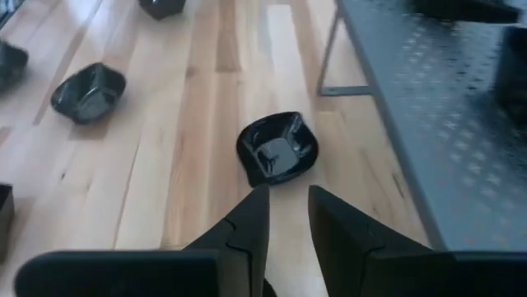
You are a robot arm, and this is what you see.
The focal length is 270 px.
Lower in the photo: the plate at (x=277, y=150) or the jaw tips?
the jaw tips
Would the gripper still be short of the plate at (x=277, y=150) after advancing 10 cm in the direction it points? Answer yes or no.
yes
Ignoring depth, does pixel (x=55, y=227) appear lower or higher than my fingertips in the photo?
lower
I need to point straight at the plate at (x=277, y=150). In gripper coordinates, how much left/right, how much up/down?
right: 0.2 cm; down: 5.3 cm
